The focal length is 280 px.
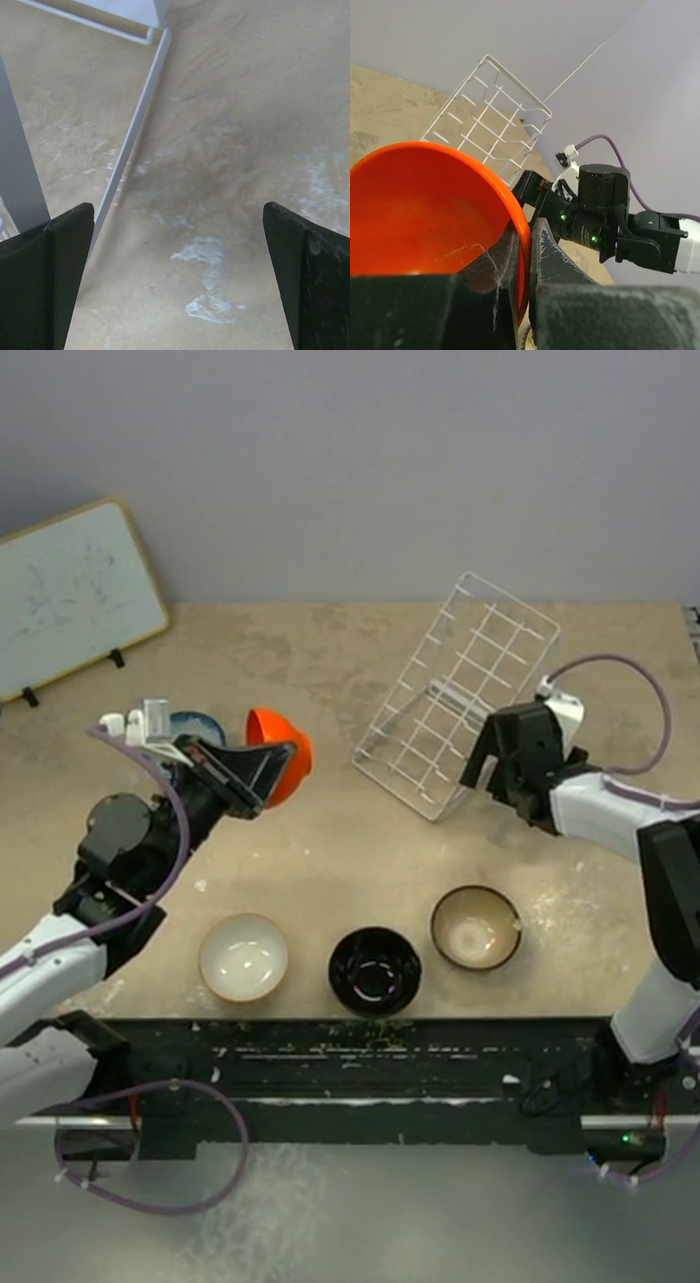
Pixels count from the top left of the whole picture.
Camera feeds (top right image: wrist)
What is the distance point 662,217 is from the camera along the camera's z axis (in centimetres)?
36.9

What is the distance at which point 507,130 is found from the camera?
84.6cm

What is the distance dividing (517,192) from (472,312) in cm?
39.6

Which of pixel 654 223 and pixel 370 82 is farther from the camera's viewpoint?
pixel 370 82

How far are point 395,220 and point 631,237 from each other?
0.281 metres

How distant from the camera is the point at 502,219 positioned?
15.7cm

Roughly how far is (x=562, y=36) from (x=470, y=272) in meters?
0.778

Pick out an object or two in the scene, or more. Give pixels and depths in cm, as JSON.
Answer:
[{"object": "orange bowl", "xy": [418, 219], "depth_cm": 17.8}, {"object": "rack", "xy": [491, 116], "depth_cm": 81.6}]

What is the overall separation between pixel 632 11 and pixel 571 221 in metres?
0.685

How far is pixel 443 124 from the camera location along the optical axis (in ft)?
2.101

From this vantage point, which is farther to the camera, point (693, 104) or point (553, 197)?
point (693, 104)

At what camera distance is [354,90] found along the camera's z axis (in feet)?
1.695

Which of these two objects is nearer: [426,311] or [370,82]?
[426,311]

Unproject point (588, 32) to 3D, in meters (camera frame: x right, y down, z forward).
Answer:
(0.178, -0.395, 0.778)

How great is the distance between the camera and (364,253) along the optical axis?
0.165 meters

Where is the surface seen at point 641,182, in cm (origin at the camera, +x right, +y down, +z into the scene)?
(31.4, 2.1, 74.3)

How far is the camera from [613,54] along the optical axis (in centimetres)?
81.2

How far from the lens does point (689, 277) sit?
2.171 ft
